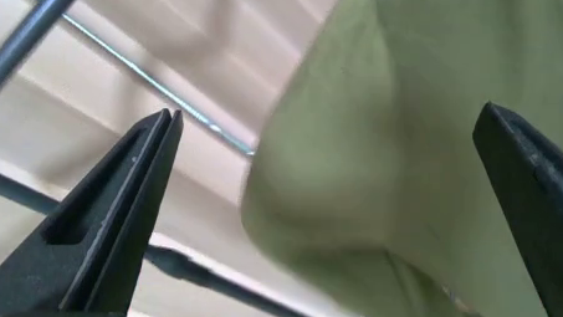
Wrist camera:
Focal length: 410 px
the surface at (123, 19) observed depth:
57.3 centimeters
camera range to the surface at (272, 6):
66.4 centimeters
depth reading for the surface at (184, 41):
64.8 centimeters
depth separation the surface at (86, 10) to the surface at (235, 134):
18.1 centimeters
